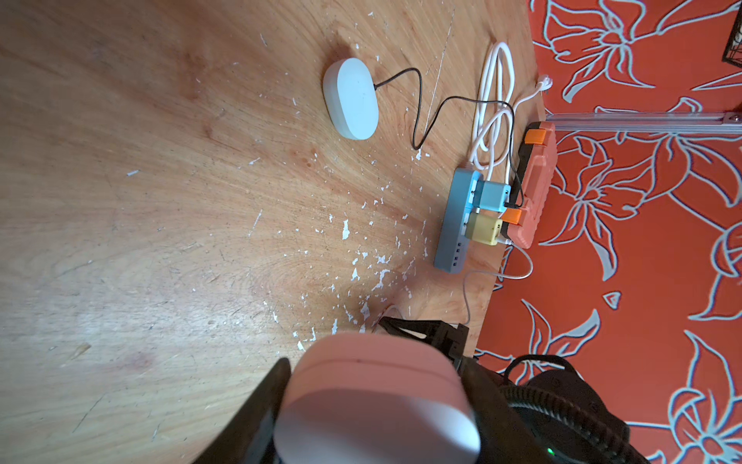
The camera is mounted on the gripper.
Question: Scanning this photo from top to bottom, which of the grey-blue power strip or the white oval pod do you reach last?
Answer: The grey-blue power strip

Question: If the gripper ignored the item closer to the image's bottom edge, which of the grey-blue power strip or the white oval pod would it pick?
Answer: The white oval pod

